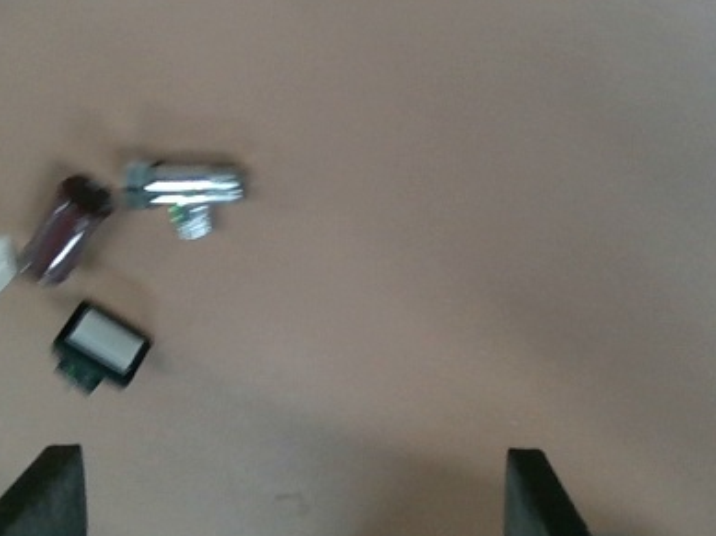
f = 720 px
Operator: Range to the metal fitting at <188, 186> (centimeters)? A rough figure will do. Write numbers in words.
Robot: Thirty-four centimetres
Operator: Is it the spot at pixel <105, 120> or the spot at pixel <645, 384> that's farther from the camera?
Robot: The spot at pixel <645, 384>
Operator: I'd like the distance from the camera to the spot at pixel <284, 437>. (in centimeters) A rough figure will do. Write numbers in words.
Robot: Forty-eight centimetres
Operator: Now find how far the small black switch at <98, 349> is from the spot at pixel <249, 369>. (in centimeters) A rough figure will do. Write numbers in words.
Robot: Nine centimetres
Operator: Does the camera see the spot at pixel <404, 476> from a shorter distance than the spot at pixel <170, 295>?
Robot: Nope
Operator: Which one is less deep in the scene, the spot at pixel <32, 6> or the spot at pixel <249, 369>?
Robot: The spot at pixel <32, 6>
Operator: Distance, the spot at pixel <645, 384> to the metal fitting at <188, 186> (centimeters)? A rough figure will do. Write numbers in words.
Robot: Twenty-seven centimetres
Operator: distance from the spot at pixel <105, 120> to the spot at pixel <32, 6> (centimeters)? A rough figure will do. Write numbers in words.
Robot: Six centimetres
